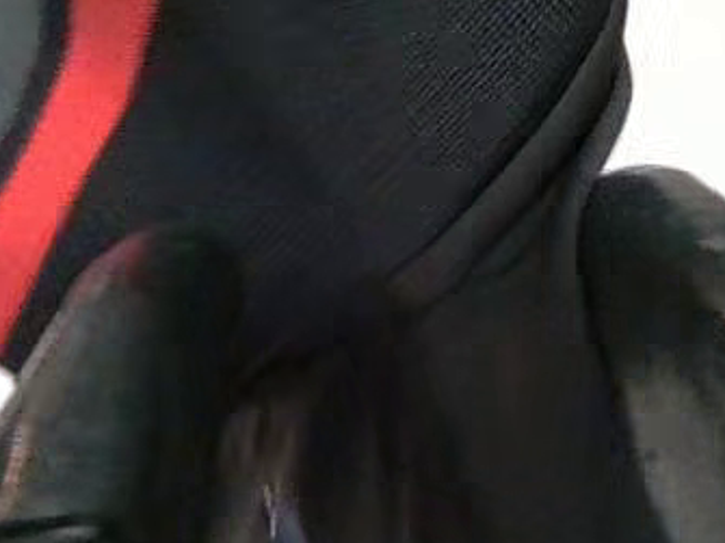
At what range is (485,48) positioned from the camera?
0.321 feet

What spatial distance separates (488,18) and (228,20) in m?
0.029

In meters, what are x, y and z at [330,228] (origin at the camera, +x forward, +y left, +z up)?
(0.105, 0.004, 0.005)

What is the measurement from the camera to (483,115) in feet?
0.330

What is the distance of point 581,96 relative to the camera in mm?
103

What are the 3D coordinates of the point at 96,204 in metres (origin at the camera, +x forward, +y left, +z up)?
(0.110, 0.034, 0.009)

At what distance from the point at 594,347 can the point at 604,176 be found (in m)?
0.019

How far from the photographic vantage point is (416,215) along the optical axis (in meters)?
0.105

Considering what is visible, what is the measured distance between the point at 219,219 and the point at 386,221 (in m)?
0.021

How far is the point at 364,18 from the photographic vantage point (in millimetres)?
96

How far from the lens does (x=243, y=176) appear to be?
104 mm

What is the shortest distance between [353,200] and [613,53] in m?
0.036

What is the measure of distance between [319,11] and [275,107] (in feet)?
0.038

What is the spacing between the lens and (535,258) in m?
0.109

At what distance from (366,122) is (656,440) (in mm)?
46

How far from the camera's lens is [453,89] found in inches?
3.92

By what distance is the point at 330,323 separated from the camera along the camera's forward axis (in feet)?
0.366

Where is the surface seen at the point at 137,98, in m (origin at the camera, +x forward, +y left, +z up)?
(0.104, 0.027, 0.021)
